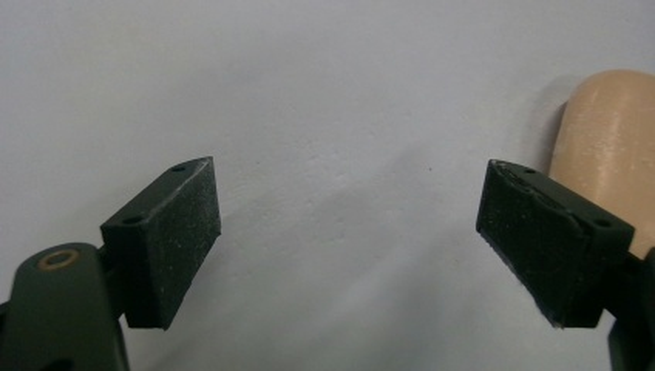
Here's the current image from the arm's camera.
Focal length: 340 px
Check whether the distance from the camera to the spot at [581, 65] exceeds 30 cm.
no

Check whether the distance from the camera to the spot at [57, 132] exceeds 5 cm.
yes

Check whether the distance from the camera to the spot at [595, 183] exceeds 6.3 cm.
yes

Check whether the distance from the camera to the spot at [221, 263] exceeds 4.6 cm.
yes

